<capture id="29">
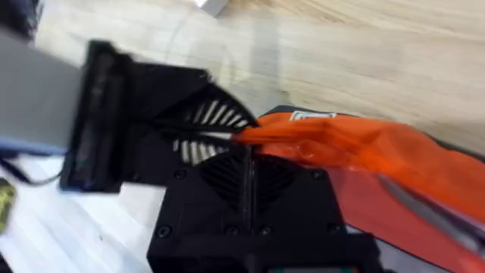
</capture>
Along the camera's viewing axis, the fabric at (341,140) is 19.1 cm out.
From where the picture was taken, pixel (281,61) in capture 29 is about 30.7 cm away.
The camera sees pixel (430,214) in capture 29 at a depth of 19.0 cm.
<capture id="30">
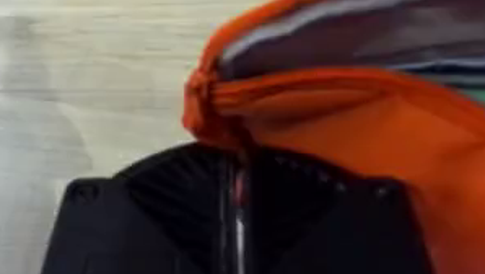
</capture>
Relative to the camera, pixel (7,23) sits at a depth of 34.0 cm.
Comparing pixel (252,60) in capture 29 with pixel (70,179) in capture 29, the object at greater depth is pixel (252,60) in capture 29.
